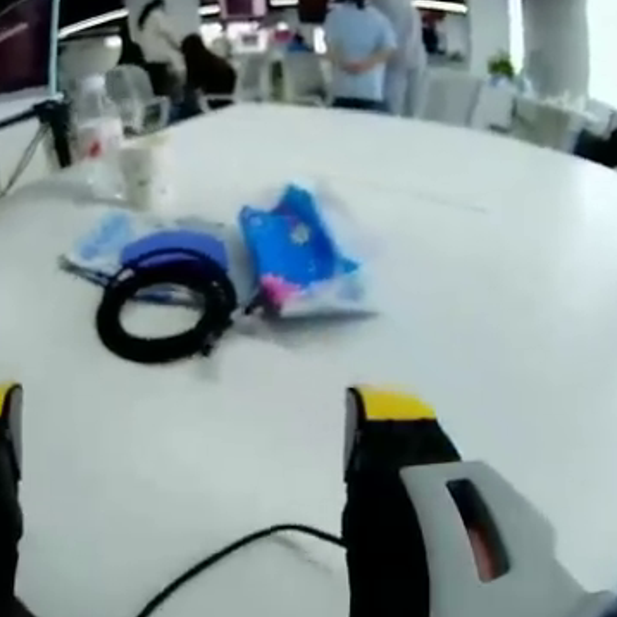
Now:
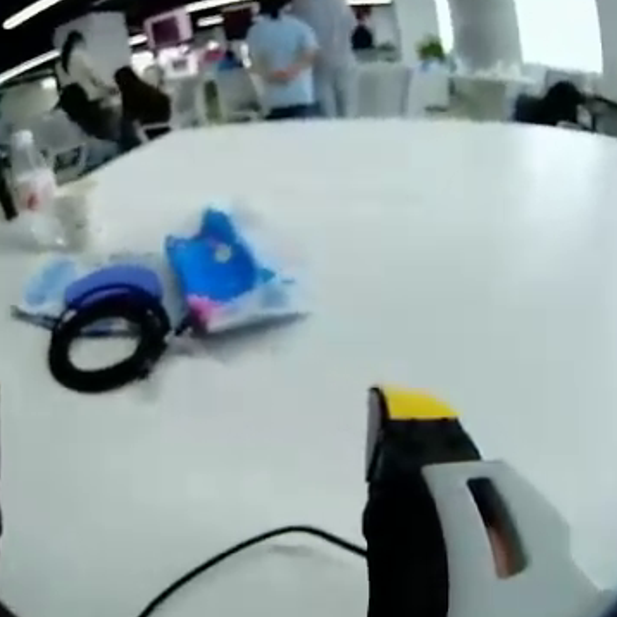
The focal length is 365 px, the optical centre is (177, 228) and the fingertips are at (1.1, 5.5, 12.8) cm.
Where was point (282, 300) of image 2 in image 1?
[360, 294]
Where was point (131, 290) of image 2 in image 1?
[198, 258]
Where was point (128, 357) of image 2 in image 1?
[187, 330]
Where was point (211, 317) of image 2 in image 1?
[285, 301]
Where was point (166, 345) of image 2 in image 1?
[231, 322]
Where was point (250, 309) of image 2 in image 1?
[327, 298]
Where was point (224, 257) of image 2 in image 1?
[301, 239]
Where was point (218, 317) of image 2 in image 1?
[292, 302]
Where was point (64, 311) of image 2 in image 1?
[120, 269]
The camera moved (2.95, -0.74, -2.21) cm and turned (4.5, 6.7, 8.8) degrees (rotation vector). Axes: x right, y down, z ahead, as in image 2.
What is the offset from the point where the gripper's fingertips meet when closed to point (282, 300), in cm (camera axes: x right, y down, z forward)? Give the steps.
Match in image 1: (360, 294)
Lens distortion: too large to triangulate
Estimated depth ≈ 27.3 cm
Right of the camera ≈ 8.2 cm
Down from the camera ≈ 5.6 cm
Offset = (right, down, depth) - fingertips = (8.2, 5.6, 27.3) - (1.1, 5.5, 12.8) = (7.1, 0.1, 14.5) cm
Would the fingertips close on that exact spot? no
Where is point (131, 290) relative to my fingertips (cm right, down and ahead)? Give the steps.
Match in image 1: (198, 258)
Lens distortion: small
Without the rotation = (198, 258) rotated by (-4.5, -6.7, -8.8) degrees = (162, 287)
Shift in x = 162 - 131 = 31 px
Pixels from centre = 162 - 177 = -15 px
Depth = (focal length · move right - pixels from centre · move ahead) / shift = (365 · 2.95 - (-15) · (-2.21)) / 31 = (1076.75 - 33.15) / 31 = 1043.6 / 31 = 33.7 cm
Right of the camera = (x - centre x) · depth / focal length = (131 - 177) · 33.7 / 365 = -4.2 cm
Down from the camera = (y - centre y) · depth / focal length = (290 - 228) · 33.7 / 365 = 5.7 cm
Offset = (right, down, depth) - fingertips = (-4.2, 5.7, 33.7) - (1.1, 5.5, 12.8) = (-5.3, 0.2, 20.9) cm
Would the fingertips close on that exact spot? no
